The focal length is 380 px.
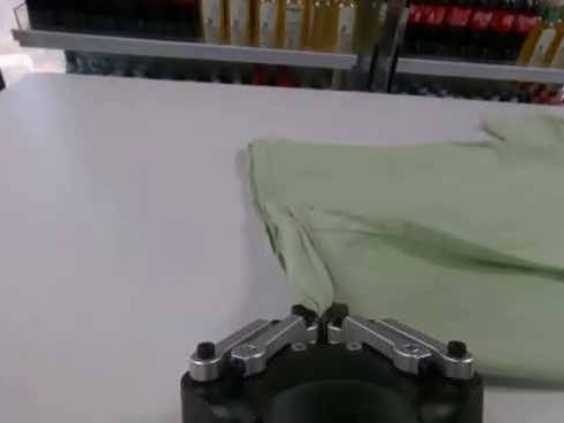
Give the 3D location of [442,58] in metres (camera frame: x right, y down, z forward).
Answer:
(0.481, -0.458, 1.118)

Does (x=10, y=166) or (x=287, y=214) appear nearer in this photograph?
(x=287, y=214)

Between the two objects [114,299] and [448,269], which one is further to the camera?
[448,269]

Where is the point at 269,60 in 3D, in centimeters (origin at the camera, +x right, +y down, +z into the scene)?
(-3.4, -41.5, 105.2)

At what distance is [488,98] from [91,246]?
144.7 cm

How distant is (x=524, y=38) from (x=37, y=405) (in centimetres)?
140.7

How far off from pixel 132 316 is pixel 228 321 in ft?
0.193

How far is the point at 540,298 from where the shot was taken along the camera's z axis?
26.2cm

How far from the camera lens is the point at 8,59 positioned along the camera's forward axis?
157.6 cm

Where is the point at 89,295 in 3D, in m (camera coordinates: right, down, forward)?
(-0.124, 0.054, 0.246)

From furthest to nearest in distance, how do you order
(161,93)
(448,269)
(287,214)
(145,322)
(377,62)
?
(377,62) > (161,93) > (287,214) > (448,269) > (145,322)

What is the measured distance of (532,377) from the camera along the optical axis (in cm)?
21.3

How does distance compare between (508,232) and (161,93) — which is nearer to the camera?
(508,232)

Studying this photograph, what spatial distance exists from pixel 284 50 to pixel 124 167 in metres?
0.796

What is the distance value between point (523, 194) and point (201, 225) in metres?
0.323

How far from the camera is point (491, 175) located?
0.409m

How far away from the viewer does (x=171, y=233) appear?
0.300 m

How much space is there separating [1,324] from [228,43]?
0.967 metres

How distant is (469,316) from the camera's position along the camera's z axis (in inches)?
10.18

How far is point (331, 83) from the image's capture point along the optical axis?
1.288 m

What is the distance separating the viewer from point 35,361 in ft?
0.684

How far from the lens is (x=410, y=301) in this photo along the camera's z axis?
26.0cm

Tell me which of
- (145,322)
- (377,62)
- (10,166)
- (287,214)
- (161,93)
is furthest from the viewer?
(377,62)
